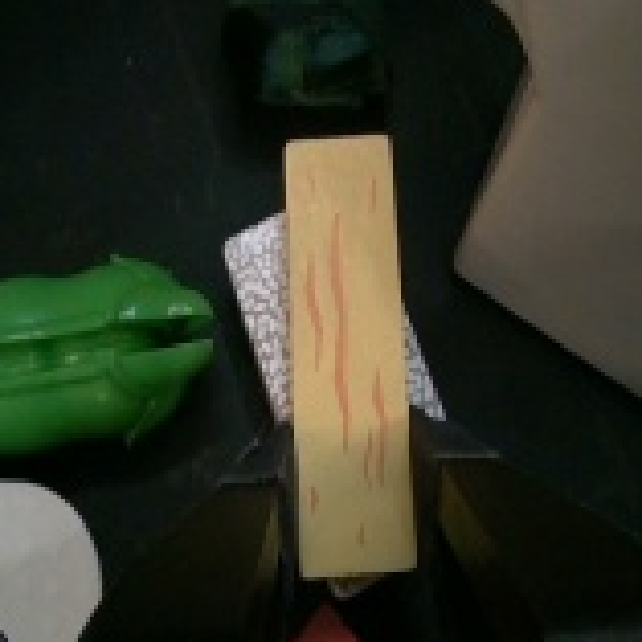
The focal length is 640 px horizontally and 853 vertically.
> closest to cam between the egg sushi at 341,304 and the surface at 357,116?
the egg sushi at 341,304
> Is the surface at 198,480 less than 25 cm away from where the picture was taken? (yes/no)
yes
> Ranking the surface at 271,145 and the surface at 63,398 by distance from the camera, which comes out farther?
the surface at 271,145
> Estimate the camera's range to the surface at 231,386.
16.4 cm
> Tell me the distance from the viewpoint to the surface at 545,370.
17.3 cm
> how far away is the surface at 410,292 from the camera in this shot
17.5 cm
